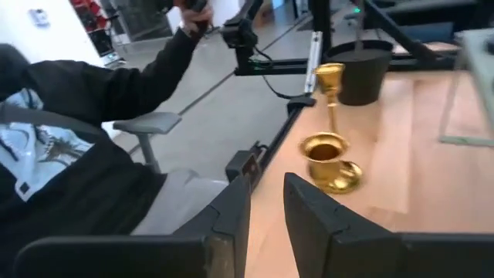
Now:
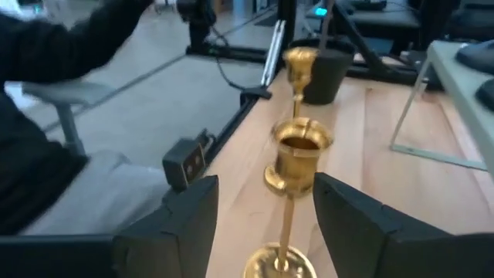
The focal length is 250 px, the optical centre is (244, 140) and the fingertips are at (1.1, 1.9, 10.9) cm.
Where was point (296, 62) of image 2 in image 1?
[325, 76]
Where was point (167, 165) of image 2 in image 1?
[229, 174]
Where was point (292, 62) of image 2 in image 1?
[322, 77]
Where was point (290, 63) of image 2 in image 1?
[321, 77]
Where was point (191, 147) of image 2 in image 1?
[246, 157]
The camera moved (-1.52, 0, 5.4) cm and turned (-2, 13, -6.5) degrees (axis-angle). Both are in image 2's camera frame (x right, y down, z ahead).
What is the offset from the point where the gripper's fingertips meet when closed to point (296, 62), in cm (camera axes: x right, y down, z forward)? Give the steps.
Match in image 1: (325, 76)
Lens distortion: small
Corrected for the turn = (325, 76) rotated by (2, -13, 6.5) degrees = (273, 76)
Parallax in x = 273 − 296 = -23 px
Pixels from centre = 273 − 244 = 29 px
Depth = (focal length × move right − pixels from centre × move ahead) / parallax = (250 × (-1.52) − 29 × 5.4) / (-23) = (-380 − 156.6) / (-23) = -536.6 / (-23) = 23.3 cm
Right of the camera = (x − centre x) × depth / focal length = (296 − 244) × 23.3 / 250 = 4.8 cm
Down from the camera = (y − centre y) × depth / focal length = (62 − 140) × 23.3 / 250 = -7.3 cm
From the fingertips = (right, down, depth) − fingertips = (4.8, -7.3, 23.3) − (1.1, 1.9, 10.9) = (3.7, -9.2, 12.4) cm
Between the fingers? no
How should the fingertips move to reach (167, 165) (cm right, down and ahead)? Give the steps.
Match in image 1: (229, 174)
Lens distortion: small
Corrected for the turn = (229, 174) rotated by (2, -13, 6.5) degrees = (167, 161)
Parallax in y = 161 − 165 = -4 px, too small to triangulate
Depth ≈ 28.5 cm
Right of the camera = (x − centre x) × depth / focal length = (167 − 244) × 28.5 / 250 = -8.8 cm
Down from the camera = (y − centre y) × depth / focal length = (165 − 140) × 28.5 / 250 = 2.9 cm
From the fingertips = (right, down, depth) − fingertips = (-8.8, 2.9, 28.5) − (1.1, 1.9, 10.9) = (-9.9, 1.0, 17.6) cm
Between the fingers? no
